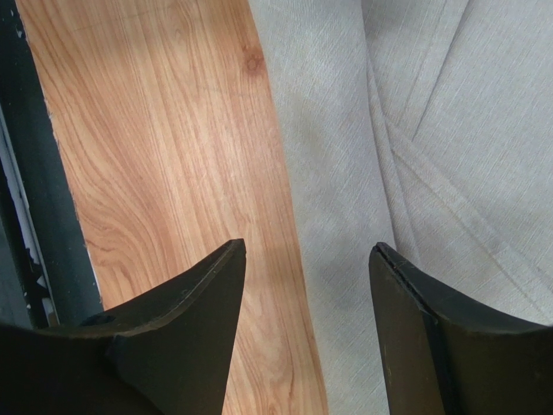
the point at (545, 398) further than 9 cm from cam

no

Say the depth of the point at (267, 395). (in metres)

0.203

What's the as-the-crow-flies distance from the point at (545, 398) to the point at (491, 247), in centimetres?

16.6

